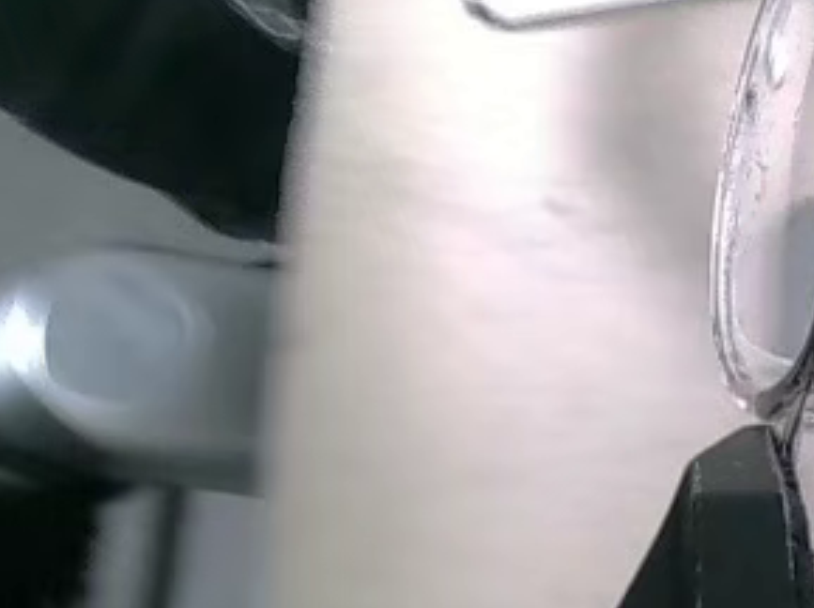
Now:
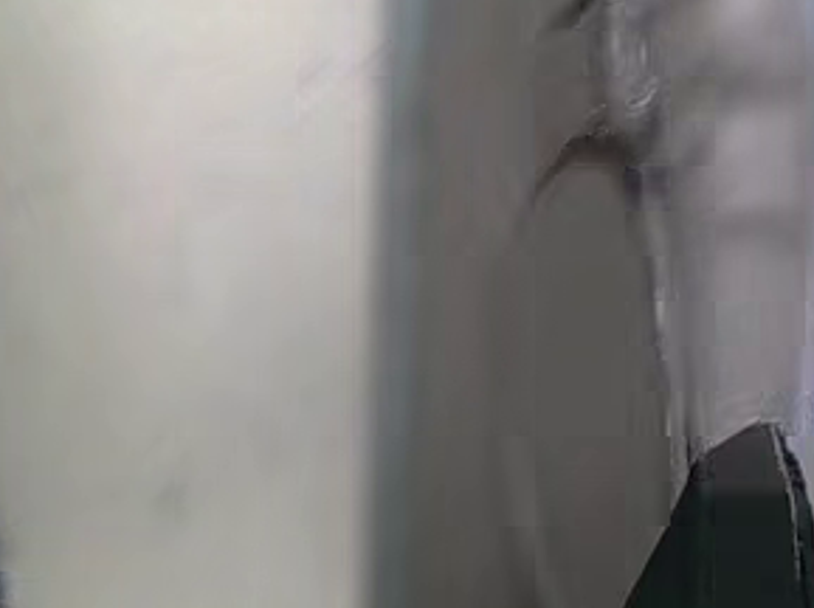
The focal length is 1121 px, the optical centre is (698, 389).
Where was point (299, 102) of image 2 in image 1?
[539, 564]
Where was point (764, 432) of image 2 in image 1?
on the gripper
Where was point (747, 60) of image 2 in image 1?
out of view
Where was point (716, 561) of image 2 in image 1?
on the gripper
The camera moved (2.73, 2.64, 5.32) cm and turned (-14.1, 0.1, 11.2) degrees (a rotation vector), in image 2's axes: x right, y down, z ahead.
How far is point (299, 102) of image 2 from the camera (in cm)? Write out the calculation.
Match in image 1: (539, 564)
Lens distortion: small
With the camera's turn undone = (539, 564) rotated by (14.1, -0.1, -11.2) degrees = (549, 316)
Disparity in x = 549 - 299 = 250 px
Pixels from centre = 549 - 698 = -149 px
Depth = (focal length · move right - pixels from centre · move ahead) / disparity = (1121 · 2.73 - (-149) · 5.32) / 250 = (3060.33 - (-792.68)) / 250 = 3853.01 / 250 = 15.4 cm
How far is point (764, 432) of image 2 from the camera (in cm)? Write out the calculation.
Match in image 1: it moves with the camera, so can't triangulate
Depth ≈ 9.3 cm
